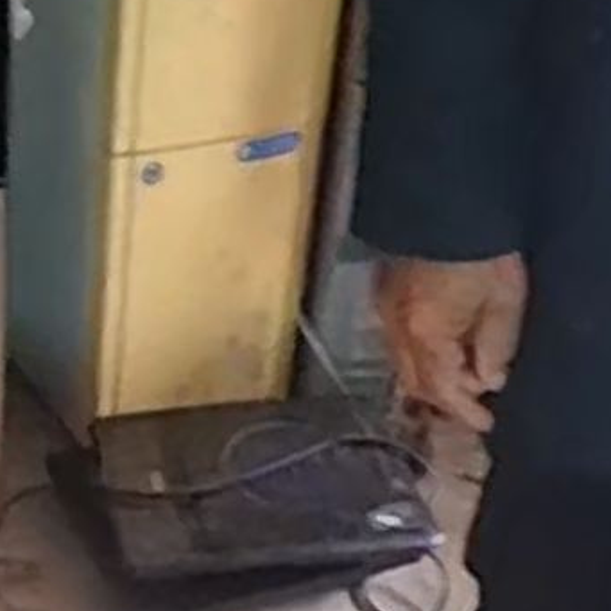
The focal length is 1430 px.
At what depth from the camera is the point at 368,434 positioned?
69.23 inches

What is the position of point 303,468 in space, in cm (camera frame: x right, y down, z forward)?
(-0.3, 18.9, 169.5)

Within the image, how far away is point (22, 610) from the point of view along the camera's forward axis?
1.62 meters

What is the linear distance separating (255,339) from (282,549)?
350 millimetres

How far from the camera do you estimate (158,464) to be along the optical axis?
1.69 meters

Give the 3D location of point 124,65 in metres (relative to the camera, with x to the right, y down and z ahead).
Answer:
(-0.195, -0.258, 1.517)

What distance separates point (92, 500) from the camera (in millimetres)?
1675

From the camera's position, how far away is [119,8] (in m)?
1.49

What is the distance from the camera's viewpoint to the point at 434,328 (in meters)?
0.82

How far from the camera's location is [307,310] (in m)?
1.86

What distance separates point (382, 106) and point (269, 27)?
766mm

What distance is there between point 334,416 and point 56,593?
41.8 cm

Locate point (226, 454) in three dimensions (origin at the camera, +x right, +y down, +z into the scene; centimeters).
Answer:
(-9.5, 17.5, 171.6)

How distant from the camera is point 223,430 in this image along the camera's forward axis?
177.4cm

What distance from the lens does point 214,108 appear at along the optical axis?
5.230 ft

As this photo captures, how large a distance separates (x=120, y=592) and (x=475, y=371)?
90.7cm
